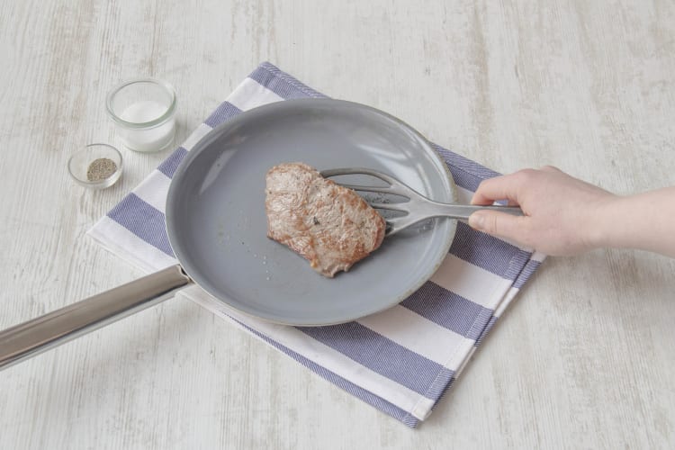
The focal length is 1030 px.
Question: Give me the depth of the folded kitchen towel at (373, 343).
Answer: 93 cm

Question: Please report the distance between the lens and the cooked steak.
Answer: 95 cm

Question: Checking: how far is the small glass bowl at (90, 157) from my camera right now?
Answer: 103 cm

Question: If you stretched a string from the glass bowl of salt at (143, 113) straight to the folded kitchen towel at (373, 343), how long would it be?
Answer: 34 cm

Question: How far away from the viewer does the metal spatula sit?
Answer: 96 cm

Question: How far from the small glass bowl at (90, 157) is the metal spatula at (411, 203)?
Answer: 33 cm

Question: How far into the scene is the glass bowl of salt at (143, 113), counting from the camera?
Answer: 105 cm

